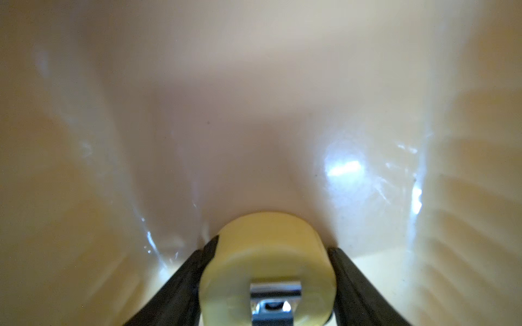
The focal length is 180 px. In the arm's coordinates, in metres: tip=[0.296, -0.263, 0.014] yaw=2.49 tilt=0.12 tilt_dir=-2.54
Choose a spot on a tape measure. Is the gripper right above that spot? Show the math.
Tape measure: pixel (266, 262)
Going straight down, the gripper lands at: (264, 261)
Error right in the picture ≈ 0.000 m
Error up in the picture ≈ 0.025 m
Picture right, in the arm's axes = (cos(yaw), sin(yaw)) = (cos(2.49), sin(2.49)) = (-0.795, 0.606)
Picture up, in the arm's axes = (-sin(yaw), cos(yaw)) = (-0.606, -0.795)
Move = error right × picture right + error up × picture up = 0.000 × (-0.795, 0.606) + 0.025 × (-0.606, -0.795) = (-0.015, -0.020) m
Target = tip + move = (0.296, -0.263) + (-0.015, -0.020) = (0.281, -0.283) m
Distance to move = √((-0.015)² + (-0.020)²) = 0.025 m
Lined up (within 0.02 m)? 0.025 ≥ 0.02, so no
